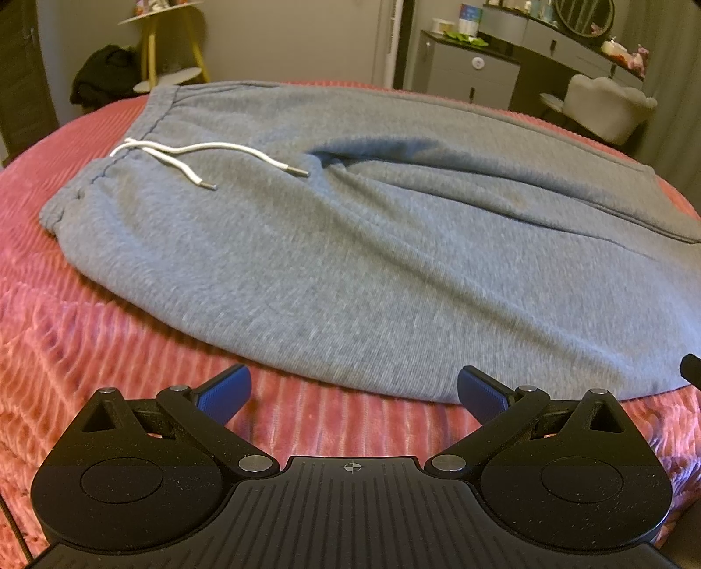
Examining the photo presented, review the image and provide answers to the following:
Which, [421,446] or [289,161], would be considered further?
[289,161]

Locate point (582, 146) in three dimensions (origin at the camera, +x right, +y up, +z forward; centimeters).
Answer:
(42.6, 26.5, 44.8)

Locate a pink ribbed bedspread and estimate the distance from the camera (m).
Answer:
[88, 350], 0.164 m

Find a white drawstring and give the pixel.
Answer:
(180, 150)

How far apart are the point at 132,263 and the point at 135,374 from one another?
0.070 m

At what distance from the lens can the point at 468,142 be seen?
14.69 inches

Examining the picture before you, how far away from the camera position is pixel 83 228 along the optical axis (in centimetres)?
19.0

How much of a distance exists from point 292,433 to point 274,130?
1.032 feet

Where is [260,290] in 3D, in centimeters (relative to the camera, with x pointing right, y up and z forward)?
(-5.4, 0.0, 19.3)

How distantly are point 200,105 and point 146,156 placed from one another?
199mm

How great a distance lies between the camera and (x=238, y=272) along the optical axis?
0.656ft

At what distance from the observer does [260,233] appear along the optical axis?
0.226 meters

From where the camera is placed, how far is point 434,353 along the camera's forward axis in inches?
7.01

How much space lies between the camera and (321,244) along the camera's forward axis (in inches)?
8.74

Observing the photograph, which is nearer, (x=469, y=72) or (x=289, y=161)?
(x=289, y=161)

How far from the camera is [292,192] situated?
0.796ft

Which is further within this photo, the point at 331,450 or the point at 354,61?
the point at 354,61

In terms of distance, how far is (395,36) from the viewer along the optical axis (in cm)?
120.7

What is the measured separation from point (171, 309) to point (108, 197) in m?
0.173
